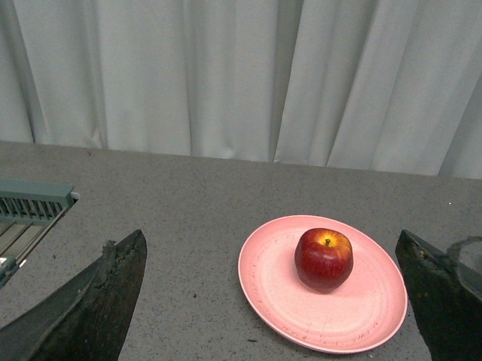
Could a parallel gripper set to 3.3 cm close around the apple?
no

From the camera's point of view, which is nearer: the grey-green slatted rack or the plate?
the plate

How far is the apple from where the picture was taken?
around 37.9 cm

